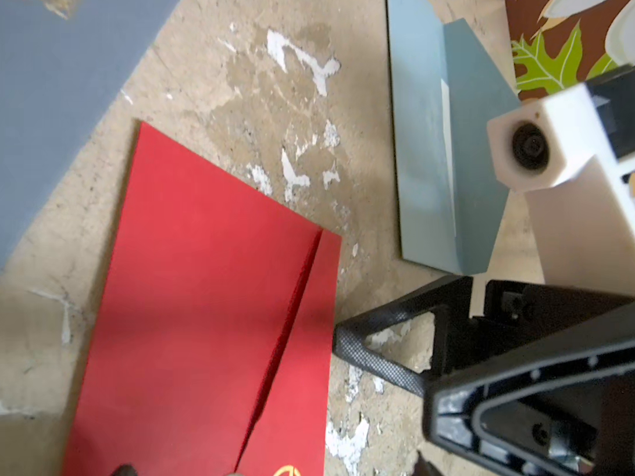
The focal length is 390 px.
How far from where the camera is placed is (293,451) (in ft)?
0.500

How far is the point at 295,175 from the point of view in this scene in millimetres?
184

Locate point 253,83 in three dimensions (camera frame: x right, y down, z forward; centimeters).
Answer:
(-2.8, -6.1, 17.0)

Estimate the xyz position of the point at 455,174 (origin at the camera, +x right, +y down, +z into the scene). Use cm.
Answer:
(11.6, -5.0, 35.5)

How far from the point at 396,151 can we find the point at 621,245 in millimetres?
139

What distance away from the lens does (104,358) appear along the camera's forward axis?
10.1cm

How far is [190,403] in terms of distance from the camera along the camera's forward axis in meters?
0.120

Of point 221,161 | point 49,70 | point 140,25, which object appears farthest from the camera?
point 221,161

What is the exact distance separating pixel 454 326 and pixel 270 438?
11.0 centimetres

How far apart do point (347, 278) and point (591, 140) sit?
0.112m

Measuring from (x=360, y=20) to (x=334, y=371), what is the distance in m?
0.203

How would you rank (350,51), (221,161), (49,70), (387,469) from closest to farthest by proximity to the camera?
1. (49,70)
2. (221,161)
3. (387,469)
4. (350,51)

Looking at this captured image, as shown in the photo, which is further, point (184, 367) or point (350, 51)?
point (350, 51)

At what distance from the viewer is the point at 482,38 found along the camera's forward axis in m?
0.518

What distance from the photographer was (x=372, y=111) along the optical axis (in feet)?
0.839

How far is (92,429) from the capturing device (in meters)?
0.096

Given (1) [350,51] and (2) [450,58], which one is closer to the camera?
(1) [350,51]

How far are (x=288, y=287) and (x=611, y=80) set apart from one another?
143mm

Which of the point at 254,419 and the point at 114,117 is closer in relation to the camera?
the point at 114,117

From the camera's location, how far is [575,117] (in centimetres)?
15.6

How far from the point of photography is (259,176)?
16.5 centimetres

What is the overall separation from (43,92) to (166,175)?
0.128ft

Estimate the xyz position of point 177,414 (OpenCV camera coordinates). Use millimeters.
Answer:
(-44, 52, 115)
